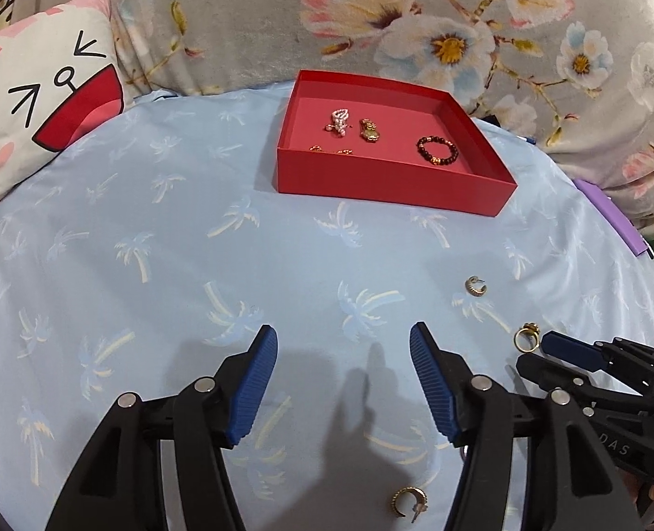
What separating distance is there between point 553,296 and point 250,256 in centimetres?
27.3

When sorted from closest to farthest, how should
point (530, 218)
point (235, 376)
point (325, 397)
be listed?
point (235, 376), point (325, 397), point (530, 218)

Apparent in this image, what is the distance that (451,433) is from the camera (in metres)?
0.063

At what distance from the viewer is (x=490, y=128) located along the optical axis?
17.35 inches

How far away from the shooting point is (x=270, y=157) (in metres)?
0.293

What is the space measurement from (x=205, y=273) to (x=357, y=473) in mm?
152

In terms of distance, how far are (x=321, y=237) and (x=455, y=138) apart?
0.950ft

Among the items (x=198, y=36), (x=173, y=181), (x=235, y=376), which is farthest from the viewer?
(x=198, y=36)

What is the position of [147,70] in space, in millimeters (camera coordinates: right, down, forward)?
(-356, -371, 370)

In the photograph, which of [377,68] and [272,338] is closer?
[272,338]

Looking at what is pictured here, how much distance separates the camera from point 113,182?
237mm

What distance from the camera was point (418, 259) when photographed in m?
0.218

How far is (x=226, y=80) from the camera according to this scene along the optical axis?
16.53 inches

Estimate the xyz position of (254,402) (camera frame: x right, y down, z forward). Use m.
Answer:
(-0.025, 0.046, 0.085)

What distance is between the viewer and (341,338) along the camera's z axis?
164 millimetres

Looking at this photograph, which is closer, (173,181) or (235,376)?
(235,376)

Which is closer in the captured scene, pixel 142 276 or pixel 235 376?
pixel 235 376

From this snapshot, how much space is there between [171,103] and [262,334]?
0.448 m

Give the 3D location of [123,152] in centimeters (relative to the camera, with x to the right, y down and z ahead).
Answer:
(-26.5, -14.0, 27.6)

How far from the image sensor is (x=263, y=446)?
11.5 centimetres

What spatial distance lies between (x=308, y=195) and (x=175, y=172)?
0.147m

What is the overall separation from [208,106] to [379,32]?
306mm

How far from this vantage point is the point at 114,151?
0.276 metres
